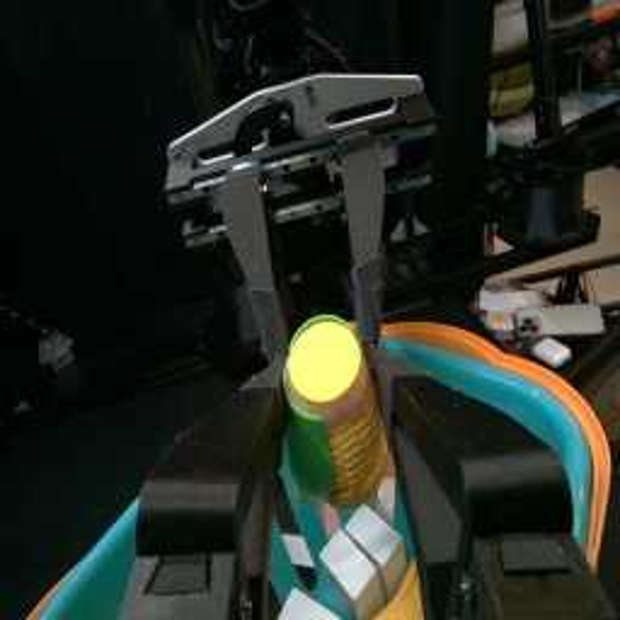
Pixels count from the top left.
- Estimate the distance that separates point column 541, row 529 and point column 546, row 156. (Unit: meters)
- That's roughly 0.513 meters.
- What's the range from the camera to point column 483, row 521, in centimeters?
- About 7.0 centimeters from the camera.
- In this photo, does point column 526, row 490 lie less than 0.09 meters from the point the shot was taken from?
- Yep.
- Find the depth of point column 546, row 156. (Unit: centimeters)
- About 47.8 centimeters from the camera.
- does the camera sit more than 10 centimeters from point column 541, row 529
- Nope.
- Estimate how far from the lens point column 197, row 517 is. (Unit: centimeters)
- Around 7.1 centimeters.
